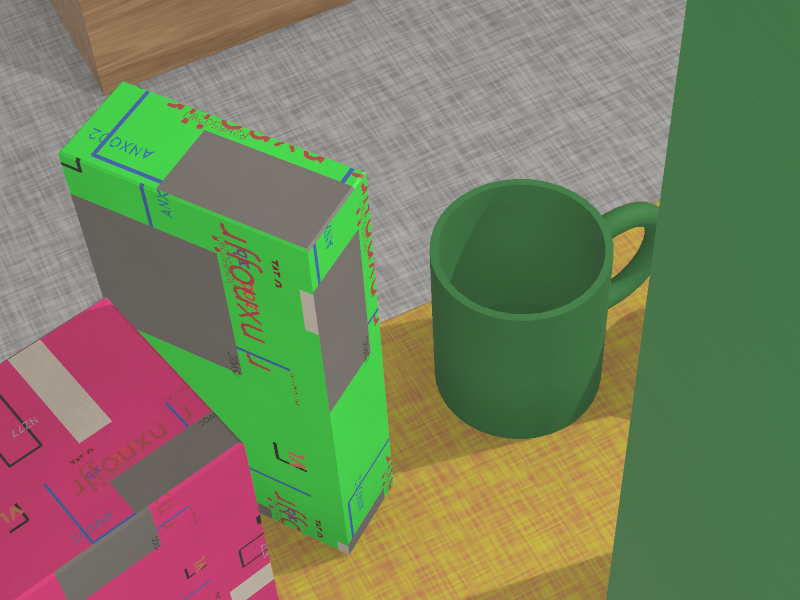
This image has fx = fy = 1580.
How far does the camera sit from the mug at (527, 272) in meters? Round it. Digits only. 0.65
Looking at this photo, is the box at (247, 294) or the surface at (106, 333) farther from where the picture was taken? box at (247, 294)
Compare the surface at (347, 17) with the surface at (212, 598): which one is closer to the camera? surface at (212, 598)
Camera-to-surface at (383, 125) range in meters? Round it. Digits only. 1.92
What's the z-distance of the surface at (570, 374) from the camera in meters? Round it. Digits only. 0.60
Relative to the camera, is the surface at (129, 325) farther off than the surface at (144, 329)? nope
